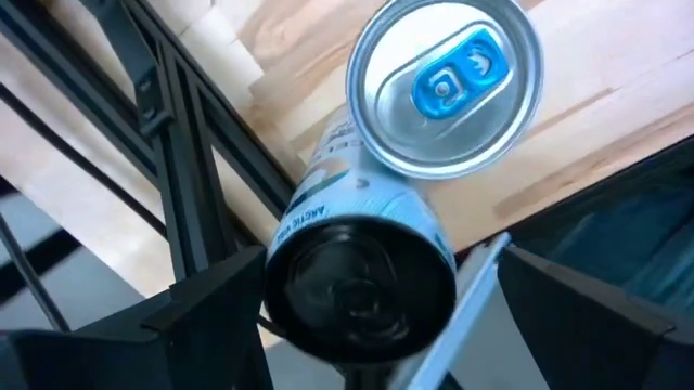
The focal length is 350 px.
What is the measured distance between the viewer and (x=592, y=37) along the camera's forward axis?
8.09 inches

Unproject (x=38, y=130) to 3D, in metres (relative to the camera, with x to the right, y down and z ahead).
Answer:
(-0.206, -0.045, 0.230)

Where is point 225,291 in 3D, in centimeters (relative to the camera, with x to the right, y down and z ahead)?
(-2.8, 2.1, 7.8)

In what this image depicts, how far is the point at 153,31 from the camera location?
191 millimetres

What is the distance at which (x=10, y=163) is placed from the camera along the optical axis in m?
0.252

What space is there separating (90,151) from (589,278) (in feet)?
0.967

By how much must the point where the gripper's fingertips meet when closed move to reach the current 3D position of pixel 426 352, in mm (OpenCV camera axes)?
(37, 77, 109)

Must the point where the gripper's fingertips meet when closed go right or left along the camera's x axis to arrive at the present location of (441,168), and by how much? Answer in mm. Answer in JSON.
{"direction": "right", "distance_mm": 18}

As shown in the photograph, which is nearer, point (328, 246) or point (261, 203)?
point (328, 246)

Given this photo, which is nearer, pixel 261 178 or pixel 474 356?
pixel 261 178

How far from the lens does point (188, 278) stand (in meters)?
0.077

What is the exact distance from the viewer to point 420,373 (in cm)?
21.0

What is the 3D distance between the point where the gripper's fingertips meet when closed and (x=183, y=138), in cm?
12.1

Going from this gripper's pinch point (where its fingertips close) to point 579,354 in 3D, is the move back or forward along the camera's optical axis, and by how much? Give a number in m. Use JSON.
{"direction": "back", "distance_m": 0.037}

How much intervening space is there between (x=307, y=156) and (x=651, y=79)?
8.84 inches

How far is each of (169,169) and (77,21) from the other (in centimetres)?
12.6

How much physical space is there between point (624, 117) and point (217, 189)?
254 mm

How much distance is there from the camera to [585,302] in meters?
0.071

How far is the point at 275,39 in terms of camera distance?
0.719 feet

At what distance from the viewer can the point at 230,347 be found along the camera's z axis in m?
0.083

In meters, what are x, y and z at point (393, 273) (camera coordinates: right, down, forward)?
(0.012, 0.021, 0.098)

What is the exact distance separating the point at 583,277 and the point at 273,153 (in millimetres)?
213

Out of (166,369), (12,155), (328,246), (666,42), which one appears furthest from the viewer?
(12,155)

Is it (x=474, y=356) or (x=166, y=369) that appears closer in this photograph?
(x=166, y=369)

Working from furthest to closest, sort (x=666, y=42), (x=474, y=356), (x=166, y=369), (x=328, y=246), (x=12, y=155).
(x=474, y=356), (x=12, y=155), (x=666, y=42), (x=328, y=246), (x=166, y=369)

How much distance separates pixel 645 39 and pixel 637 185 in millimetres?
99

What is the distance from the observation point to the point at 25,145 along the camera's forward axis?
24.5 centimetres
